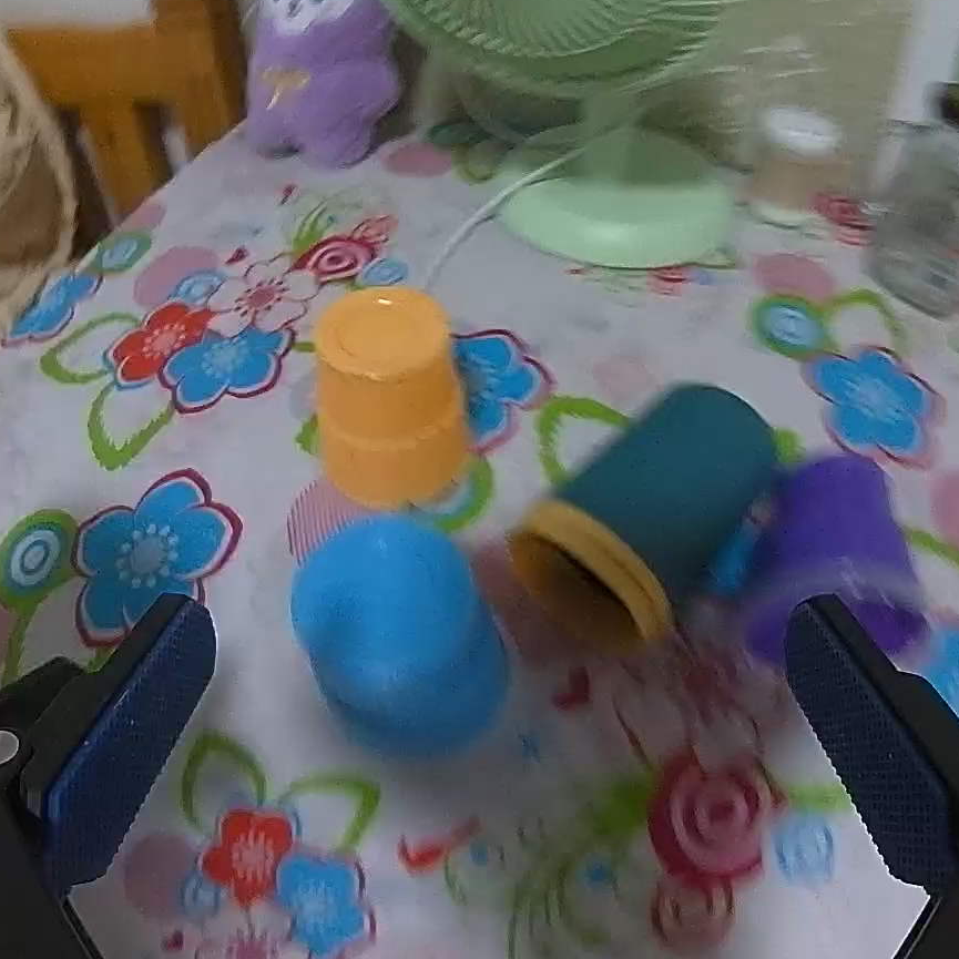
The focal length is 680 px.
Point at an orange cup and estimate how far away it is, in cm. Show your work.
Location: (389, 396)
Endpoints: (314, 408), (464, 387)
Span in the image = sqrt((464 - 314)**2 + (408 - 387)**2) = 151 px
Real span ~ 6.0 cm
Distance from the camera = focal length * real span / span in the image = 680 * 6.0 / 151 = 27.0 cm
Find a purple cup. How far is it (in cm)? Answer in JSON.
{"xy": [833, 551], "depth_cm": 20.3}
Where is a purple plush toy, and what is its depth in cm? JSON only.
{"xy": [317, 36], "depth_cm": 43.3}
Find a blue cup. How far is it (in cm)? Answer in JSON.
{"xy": [395, 634], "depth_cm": 17.4}
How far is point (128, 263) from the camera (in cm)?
42.4
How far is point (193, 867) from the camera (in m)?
0.187
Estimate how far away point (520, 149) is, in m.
0.476
